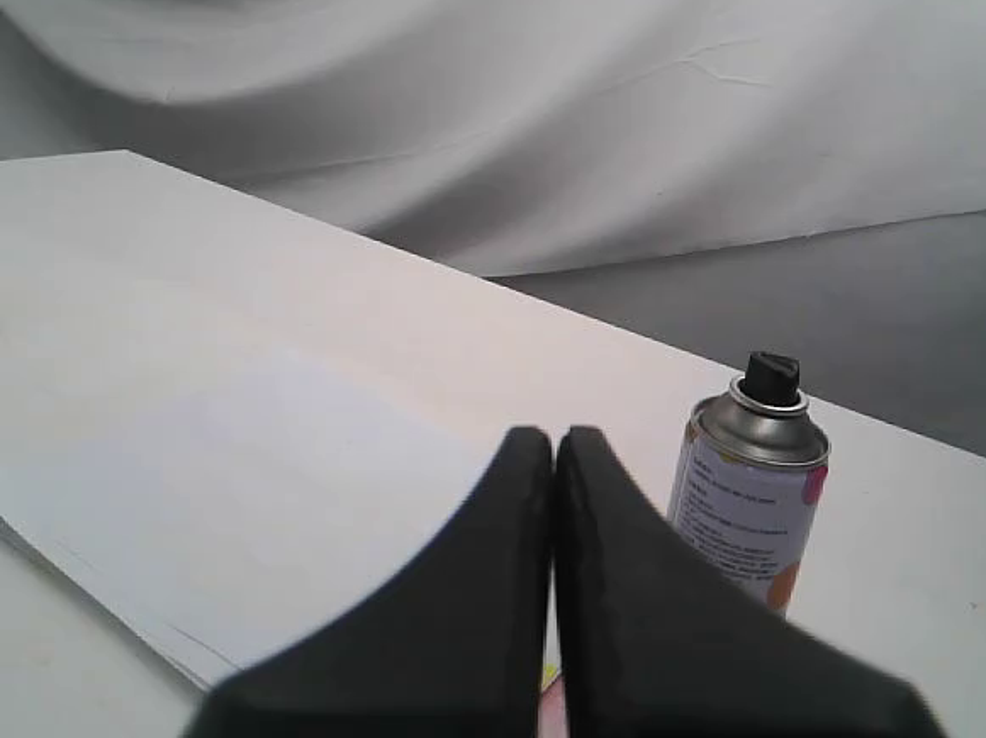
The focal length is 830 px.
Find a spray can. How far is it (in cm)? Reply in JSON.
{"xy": [747, 492], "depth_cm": 34.2}
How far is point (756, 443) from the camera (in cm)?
34.4
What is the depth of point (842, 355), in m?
1.03
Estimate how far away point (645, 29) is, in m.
1.01
